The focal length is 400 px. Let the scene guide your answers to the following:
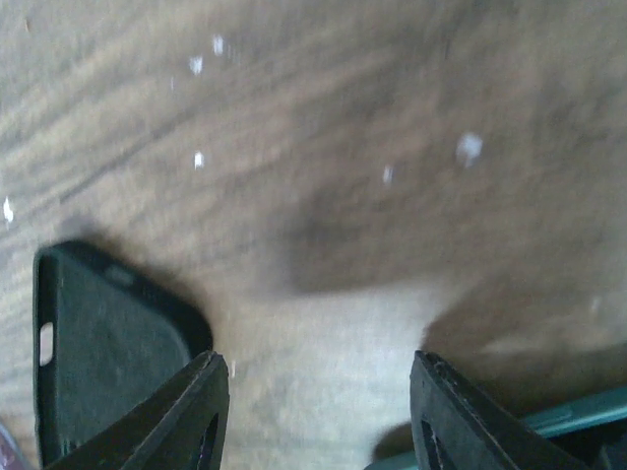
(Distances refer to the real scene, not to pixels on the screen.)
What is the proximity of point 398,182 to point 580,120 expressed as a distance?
0.114 feet

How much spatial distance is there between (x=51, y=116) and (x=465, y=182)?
0.134 metres

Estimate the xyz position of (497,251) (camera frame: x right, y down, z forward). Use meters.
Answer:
(0.038, 0.003, 0.082)

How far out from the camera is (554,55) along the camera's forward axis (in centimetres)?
6.9

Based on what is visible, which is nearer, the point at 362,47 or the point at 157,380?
the point at 362,47

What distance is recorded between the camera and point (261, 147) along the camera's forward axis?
0.100 meters

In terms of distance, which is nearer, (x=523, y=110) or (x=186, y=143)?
(x=523, y=110)

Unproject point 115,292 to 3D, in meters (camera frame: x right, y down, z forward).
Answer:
(-0.066, 0.019, 0.131)

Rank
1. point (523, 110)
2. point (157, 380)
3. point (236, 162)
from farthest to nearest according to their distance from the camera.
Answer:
point (157, 380), point (236, 162), point (523, 110)

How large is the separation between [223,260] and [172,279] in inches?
0.95

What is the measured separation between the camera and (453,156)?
0.264ft

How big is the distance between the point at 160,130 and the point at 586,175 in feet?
0.343

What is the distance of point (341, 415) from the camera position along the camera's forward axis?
114mm

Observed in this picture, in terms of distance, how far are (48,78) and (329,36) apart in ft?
0.330

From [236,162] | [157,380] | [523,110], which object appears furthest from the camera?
[157,380]

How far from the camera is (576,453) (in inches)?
3.25

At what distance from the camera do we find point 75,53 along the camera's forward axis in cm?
11.9

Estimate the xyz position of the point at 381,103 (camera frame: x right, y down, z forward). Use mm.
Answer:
(14, -28, 84)

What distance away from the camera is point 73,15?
0.379 ft

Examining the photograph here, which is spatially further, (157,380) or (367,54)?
(157,380)

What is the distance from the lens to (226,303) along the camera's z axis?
12.1 cm

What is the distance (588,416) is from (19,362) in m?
0.237

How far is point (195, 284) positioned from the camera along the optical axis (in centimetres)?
12.5
